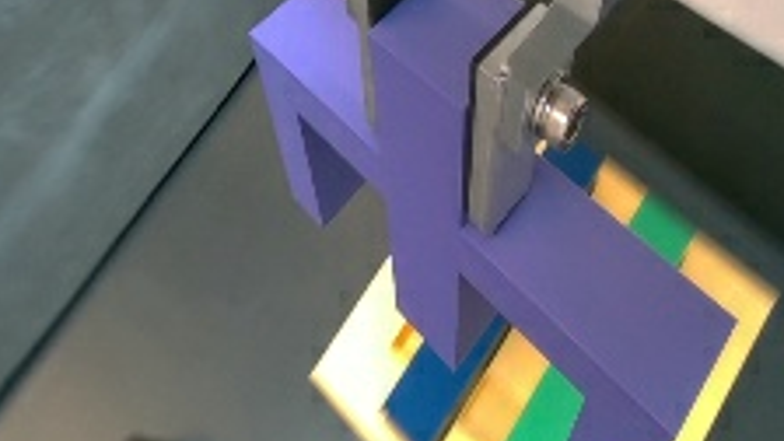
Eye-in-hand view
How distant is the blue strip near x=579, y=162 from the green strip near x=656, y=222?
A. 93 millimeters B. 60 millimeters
B.
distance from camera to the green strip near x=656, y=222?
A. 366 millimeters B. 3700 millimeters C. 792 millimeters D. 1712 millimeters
A.
